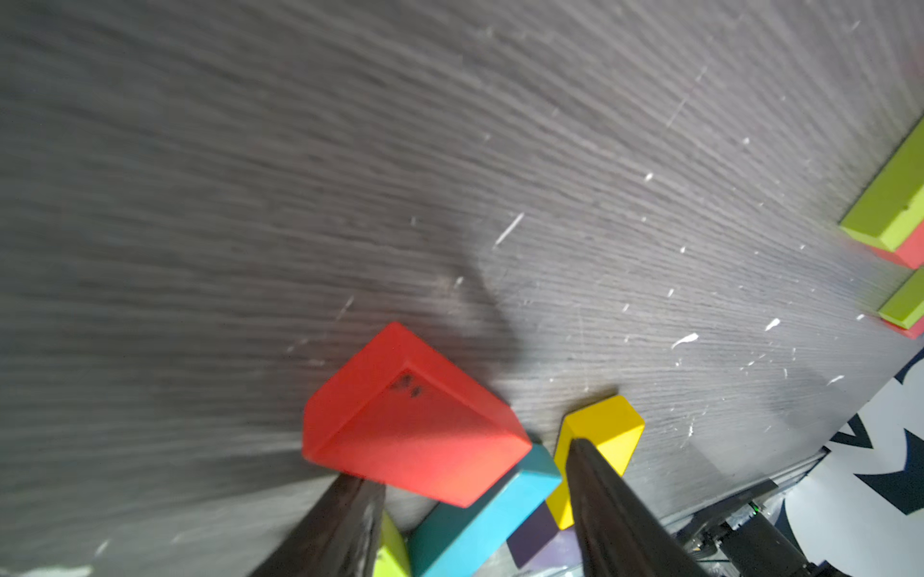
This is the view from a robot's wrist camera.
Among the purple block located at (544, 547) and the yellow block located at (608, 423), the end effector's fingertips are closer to the yellow block.
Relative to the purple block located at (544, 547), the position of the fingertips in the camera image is higher.
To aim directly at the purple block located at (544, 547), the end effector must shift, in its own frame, down.
